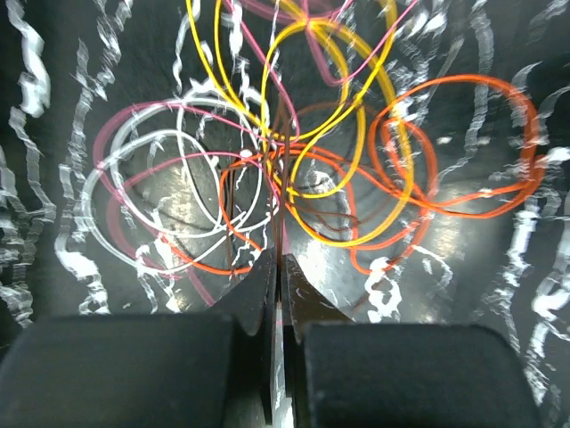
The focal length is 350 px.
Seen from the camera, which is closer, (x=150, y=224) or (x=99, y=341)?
(x=99, y=341)

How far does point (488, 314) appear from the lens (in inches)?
10.10

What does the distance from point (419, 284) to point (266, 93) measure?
17.1 centimetres

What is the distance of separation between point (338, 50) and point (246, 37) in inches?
2.33

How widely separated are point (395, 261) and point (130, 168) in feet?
0.634

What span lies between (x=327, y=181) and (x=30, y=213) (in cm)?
20.3

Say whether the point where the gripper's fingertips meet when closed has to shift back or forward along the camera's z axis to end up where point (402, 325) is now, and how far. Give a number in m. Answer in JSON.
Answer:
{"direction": "back", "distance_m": 0.114}

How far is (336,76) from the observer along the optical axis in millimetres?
223

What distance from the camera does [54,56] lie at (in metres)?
0.216

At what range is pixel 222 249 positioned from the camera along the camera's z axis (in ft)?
0.792

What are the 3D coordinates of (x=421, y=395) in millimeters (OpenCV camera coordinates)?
(12, 16, 31)

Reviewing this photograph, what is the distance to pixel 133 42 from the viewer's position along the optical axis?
21.6cm

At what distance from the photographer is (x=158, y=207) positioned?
235 millimetres

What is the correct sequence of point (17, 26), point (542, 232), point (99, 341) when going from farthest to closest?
point (542, 232)
point (17, 26)
point (99, 341)

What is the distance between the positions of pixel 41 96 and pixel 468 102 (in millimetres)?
278

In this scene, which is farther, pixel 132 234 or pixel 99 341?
pixel 132 234

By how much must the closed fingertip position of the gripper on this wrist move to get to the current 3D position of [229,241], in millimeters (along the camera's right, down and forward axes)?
(-37, -3, 91)

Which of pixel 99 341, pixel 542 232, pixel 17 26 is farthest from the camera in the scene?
pixel 542 232

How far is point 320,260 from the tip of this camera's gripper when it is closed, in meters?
0.100

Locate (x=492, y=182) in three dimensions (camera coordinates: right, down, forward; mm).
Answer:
(143, -24, 238)

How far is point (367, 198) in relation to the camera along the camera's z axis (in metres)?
0.238

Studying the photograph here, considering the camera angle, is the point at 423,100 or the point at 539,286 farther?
the point at 539,286

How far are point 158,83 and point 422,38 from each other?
6.76 inches

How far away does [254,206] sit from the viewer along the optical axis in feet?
0.775

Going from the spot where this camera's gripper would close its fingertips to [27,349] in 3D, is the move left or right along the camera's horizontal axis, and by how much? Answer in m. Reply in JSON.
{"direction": "left", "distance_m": 0.022}

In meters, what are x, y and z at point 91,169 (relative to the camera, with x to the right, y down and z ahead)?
(-0.130, -0.032, 0.229)

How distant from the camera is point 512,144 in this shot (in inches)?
9.20
